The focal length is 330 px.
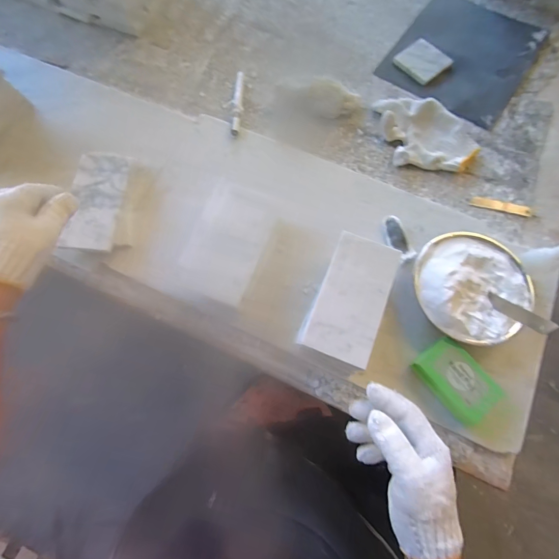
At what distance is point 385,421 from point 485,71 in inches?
25.30

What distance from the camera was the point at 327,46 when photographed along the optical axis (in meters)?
0.631

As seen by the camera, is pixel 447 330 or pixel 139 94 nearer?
pixel 447 330

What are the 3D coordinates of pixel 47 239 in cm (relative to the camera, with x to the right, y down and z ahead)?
(-23.8, -4.1, 34.0)

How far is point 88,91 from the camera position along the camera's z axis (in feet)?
1.958

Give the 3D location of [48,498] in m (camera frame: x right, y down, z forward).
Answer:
(-0.404, 0.383, 0.575)

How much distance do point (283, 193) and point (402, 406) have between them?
34.2 centimetres

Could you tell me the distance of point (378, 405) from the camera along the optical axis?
1.159ft

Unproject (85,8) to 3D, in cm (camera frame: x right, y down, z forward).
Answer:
(-36.4, -50.7, 62.6)

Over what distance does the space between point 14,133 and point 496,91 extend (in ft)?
2.707

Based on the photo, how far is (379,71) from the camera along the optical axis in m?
0.612

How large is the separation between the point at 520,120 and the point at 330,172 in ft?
1.139

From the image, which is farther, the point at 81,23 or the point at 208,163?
the point at 81,23

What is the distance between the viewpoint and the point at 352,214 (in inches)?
20.20

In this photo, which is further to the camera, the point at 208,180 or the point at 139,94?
the point at 139,94

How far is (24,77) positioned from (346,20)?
23.64 inches

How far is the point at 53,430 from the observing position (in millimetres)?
583

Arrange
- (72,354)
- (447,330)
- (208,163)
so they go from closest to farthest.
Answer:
(447,330) → (208,163) → (72,354)

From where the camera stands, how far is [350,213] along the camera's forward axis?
0.514 m

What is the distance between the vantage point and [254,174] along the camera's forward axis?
1.740 ft

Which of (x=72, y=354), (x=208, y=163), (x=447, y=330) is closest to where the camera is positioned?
(x=447, y=330)

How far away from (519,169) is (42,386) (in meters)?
0.880

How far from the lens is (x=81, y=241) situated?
17.99 inches
